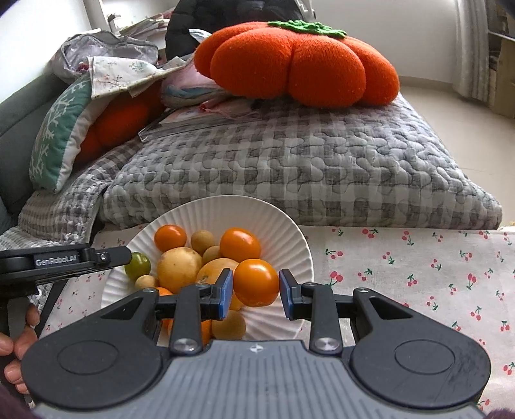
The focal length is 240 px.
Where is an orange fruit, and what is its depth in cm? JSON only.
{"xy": [256, 281], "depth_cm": 13.4}
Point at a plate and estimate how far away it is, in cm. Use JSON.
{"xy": [285, 248], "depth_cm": 20.5}
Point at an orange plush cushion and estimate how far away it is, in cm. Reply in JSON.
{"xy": [313, 63], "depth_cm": 25.5}
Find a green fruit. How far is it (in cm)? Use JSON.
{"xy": [138, 267], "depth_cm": 21.6}
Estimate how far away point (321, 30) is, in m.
0.286
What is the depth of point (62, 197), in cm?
37.1
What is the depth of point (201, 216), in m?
0.267
